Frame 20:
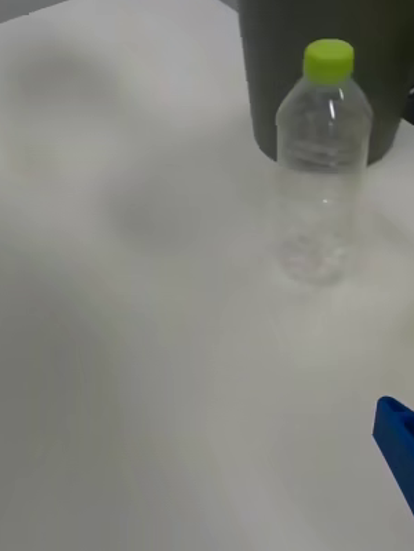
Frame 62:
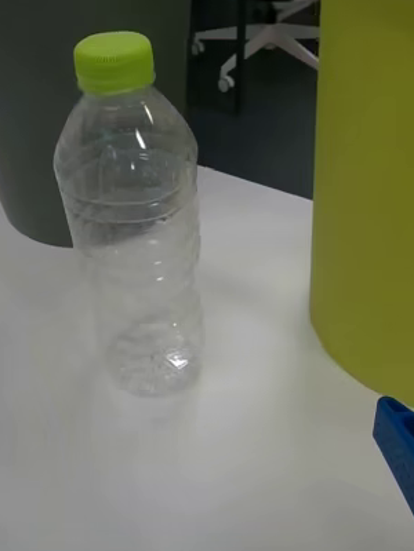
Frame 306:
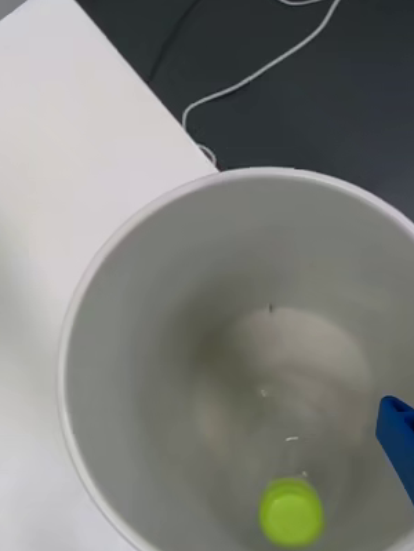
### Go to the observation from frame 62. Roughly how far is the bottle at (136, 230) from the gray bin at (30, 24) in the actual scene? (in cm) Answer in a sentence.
Going straight from the bottle at (136, 230) to the gray bin at (30, 24) covers 14.7 cm.

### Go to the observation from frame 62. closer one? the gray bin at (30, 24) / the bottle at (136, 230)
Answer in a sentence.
From the camera's viewpoint, the closer of the gray bin at (30, 24) and the bottle at (136, 230) is the bottle.

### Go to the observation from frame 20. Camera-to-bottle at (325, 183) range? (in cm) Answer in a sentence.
The bottle at (325, 183) sits 39.3 cm from the camera.

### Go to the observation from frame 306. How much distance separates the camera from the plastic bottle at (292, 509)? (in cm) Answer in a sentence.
The plastic bottle at (292, 509) appears at a camera distance of 28.2 cm.

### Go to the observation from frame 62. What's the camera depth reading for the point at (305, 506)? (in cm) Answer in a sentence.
The point at (305, 506) sits 28.3 cm from the camera.

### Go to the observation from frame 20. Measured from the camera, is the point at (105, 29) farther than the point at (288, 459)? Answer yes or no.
Yes.

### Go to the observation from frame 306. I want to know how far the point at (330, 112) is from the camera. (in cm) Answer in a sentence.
The z-distance from the camera to the point at (330, 112) is 133.8 cm.

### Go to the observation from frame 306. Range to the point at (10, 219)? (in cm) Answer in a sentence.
The distance between the lens and the point at (10, 219) is 58.8 cm.

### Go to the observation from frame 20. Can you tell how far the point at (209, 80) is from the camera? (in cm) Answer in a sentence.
The depth at the point at (209, 80) is 71.9 cm.

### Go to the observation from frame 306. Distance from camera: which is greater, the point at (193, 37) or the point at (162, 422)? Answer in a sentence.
Looking at the point at (193, 37) and the point at (162, 422), the one further back is the point at (193, 37).

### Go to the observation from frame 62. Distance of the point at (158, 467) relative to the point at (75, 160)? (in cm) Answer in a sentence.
The straight-line distance between the point at (75, 160) and the point at (158, 467) is 17.2 cm.

